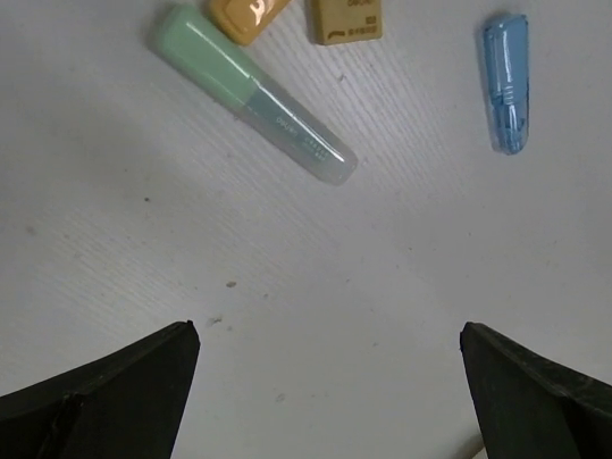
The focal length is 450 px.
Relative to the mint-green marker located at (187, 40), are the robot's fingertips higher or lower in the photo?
In the photo, the robot's fingertips appear lower than the mint-green marker located at (187, 40).
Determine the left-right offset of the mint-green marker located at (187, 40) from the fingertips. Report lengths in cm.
Best guess: 6.2 cm to the left.
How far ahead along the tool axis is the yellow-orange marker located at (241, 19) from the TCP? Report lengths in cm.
13.2 cm more.
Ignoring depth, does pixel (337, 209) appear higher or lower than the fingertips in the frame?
Pixel (337, 209) is higher in the frame.
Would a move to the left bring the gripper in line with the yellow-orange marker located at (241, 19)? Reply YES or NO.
YES.
